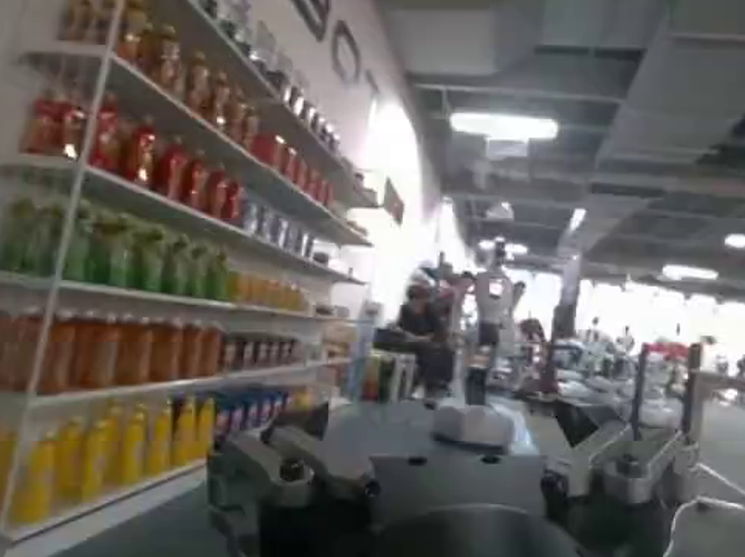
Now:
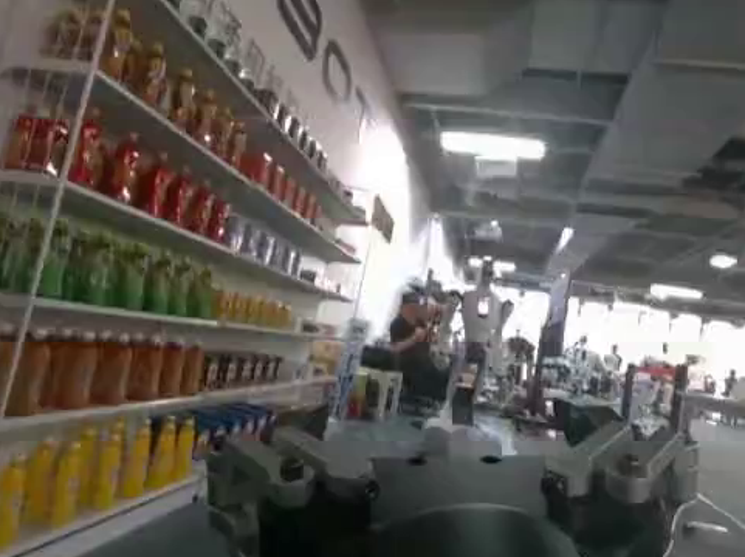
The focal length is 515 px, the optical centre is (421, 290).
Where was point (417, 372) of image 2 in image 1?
[430, 354]
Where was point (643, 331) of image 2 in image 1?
[656, 312]
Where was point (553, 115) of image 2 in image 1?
[565, 93]
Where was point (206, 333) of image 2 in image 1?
[223, 315]
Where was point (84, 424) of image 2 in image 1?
[109, 403]
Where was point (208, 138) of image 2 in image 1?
[221, 121]
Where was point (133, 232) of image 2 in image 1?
[151, 215]
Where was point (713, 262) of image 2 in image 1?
[728, 241]
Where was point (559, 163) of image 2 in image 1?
[572, 142]
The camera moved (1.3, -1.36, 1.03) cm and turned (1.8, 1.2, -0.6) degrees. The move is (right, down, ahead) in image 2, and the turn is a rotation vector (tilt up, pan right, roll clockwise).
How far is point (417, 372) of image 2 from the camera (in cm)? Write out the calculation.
In image 1: (430, 354)
Lens distortion: small
With the camera's turn undone = (430, 354) rotated by (-1.8, -1.2, 0.6) degrees = (418, 371)
Parallax in x = 418 - 417 = 1 px, too small to triangulate
Depth by eye: about 567.4 cm
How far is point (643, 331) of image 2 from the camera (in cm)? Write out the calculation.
In image 1: (656, 312)
Lens distortion: small
With the camera's turn undone = (656, 312) rotated by (-1.8, -1.2, 0.6) degrees = (643, 330)
Parallax in y = 330 - 331 = -1 px, too small to triangulate
Depth by eye: about 793.1 cm
